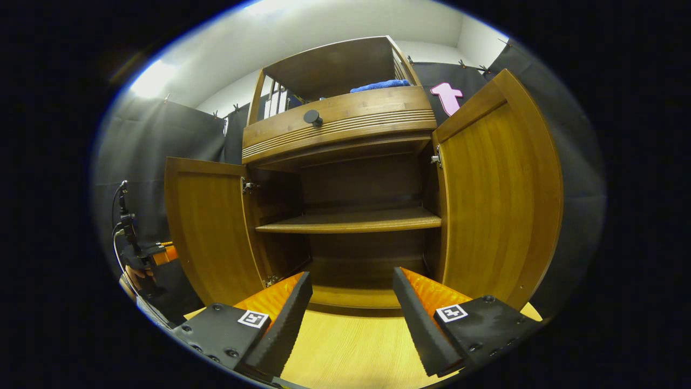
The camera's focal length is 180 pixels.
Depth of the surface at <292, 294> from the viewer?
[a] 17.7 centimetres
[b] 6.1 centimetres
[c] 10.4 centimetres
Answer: c
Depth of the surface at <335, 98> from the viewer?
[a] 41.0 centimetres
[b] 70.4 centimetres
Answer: a
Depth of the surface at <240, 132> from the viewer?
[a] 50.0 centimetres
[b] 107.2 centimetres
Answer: b
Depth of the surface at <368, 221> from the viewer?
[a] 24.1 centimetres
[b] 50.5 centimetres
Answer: b
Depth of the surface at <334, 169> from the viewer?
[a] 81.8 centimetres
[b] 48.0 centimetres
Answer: a
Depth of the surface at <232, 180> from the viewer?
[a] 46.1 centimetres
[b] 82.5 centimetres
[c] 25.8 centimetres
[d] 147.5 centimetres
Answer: a
